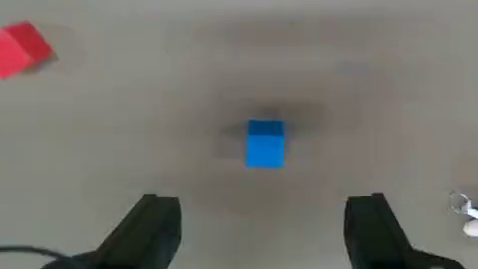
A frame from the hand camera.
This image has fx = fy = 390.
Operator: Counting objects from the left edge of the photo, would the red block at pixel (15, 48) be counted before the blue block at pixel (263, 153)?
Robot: yes
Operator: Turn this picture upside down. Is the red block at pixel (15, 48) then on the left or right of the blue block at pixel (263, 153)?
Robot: right
